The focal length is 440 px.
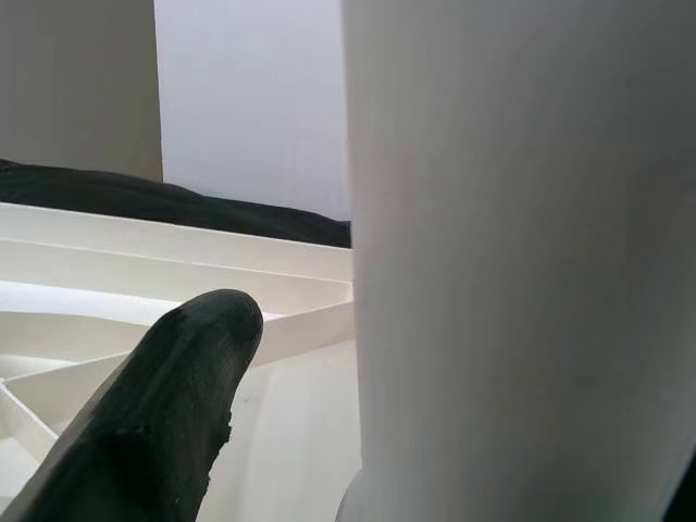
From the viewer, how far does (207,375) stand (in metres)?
0.071

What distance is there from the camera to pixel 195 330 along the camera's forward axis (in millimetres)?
73

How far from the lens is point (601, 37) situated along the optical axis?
0.264 feet

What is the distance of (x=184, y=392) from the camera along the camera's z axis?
0.064 meters

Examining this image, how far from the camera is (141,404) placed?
5.8 cm

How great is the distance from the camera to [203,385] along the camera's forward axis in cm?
6.9

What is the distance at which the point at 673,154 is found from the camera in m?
0.081
